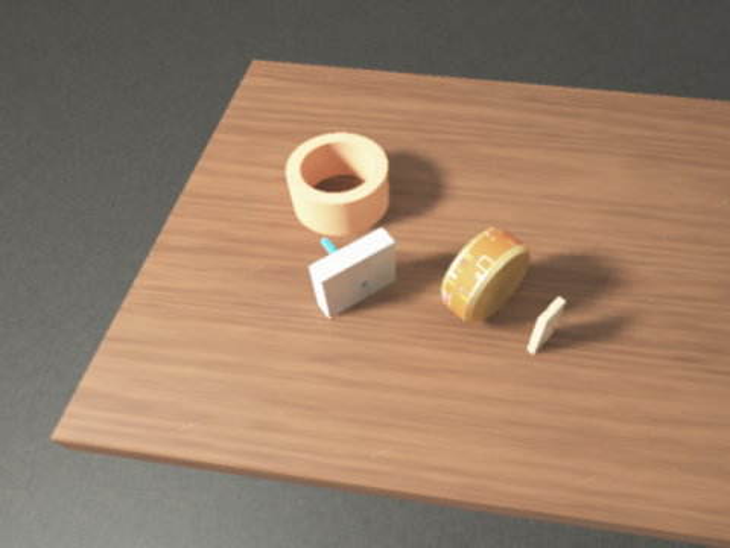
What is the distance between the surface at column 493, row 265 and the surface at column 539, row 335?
7 cm

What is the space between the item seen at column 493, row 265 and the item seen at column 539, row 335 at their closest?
4 cm

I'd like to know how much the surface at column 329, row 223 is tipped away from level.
90°

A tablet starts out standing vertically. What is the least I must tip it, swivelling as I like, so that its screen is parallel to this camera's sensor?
54°

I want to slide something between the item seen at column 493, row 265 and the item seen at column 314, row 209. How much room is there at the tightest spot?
13 cm

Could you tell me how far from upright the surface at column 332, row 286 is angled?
0°

